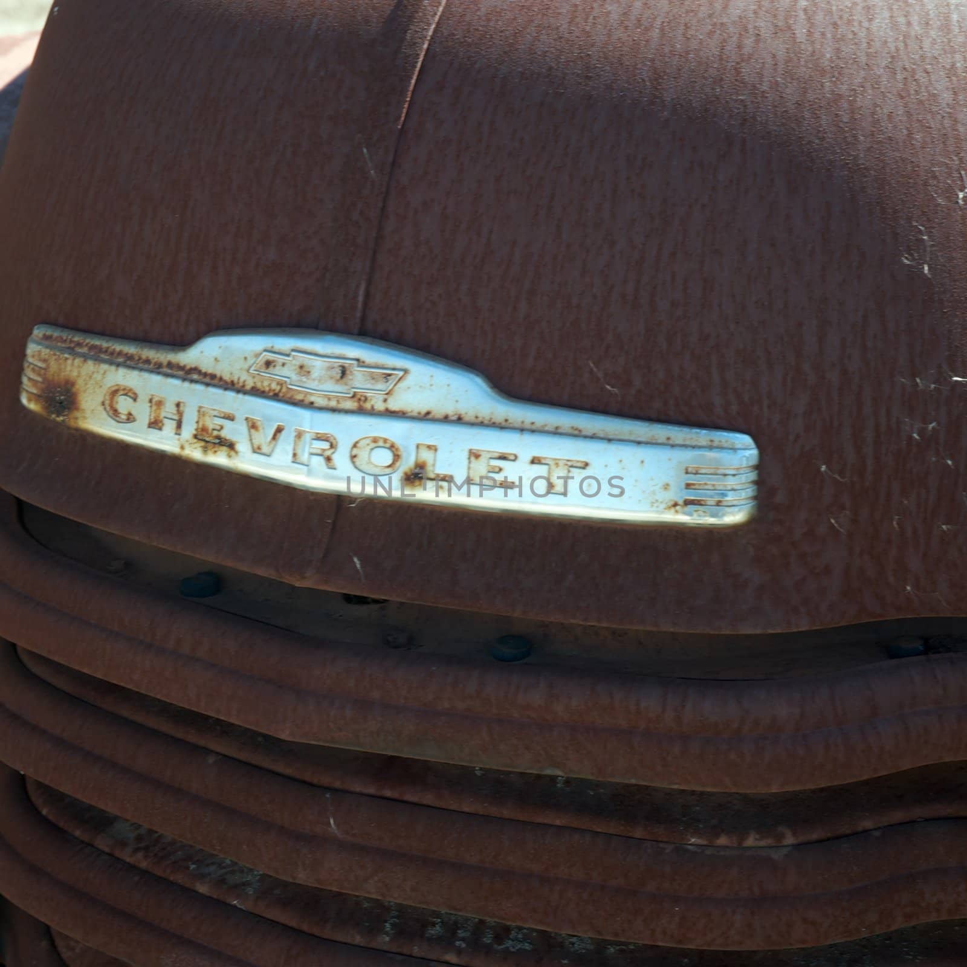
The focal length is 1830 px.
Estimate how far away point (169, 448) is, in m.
1.13
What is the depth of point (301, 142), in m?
1.12
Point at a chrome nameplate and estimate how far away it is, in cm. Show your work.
Pixel: (386, 425)
Opposite edges: (26, 367), (752, 488)
Apparent size = √((752 − 26)² + (488 − 367)²) = 736 px
Real size ≈ 43.0 cm
Depth = focal length × real size / apparent size = 1830 × 43.0 / 736 = 106.9 cm
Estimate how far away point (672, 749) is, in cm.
106.9
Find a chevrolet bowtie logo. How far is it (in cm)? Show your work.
Pixel: (326, 375)
Opposite edges: (252, 365), (397, 382)
Apparent size = √((397 − 252)² + (382 − 365)²) = 146 px
Real size ≈ 8.6 cm
Depth = focal length × real size / apparent size = 1830 × 8.6 / 146 = 107.8 cm
